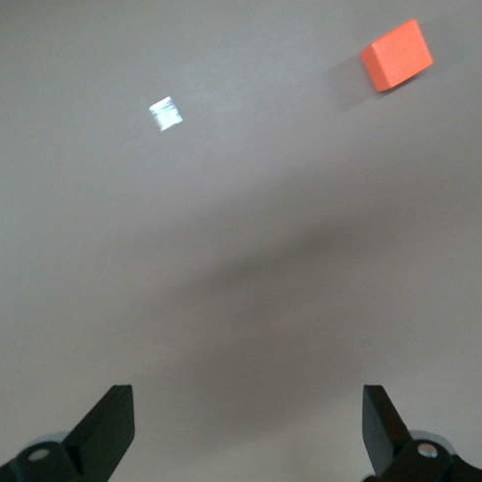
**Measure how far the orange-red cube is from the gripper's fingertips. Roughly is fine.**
38 cm

